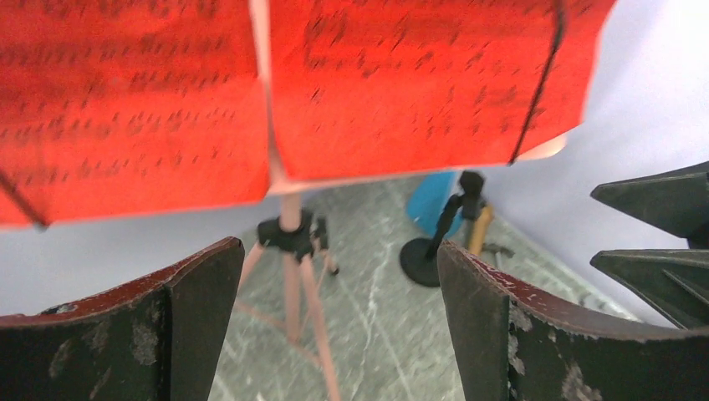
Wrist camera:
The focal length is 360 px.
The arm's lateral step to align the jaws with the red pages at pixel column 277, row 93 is 37 mm left.
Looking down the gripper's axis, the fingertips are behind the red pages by 93 mm.
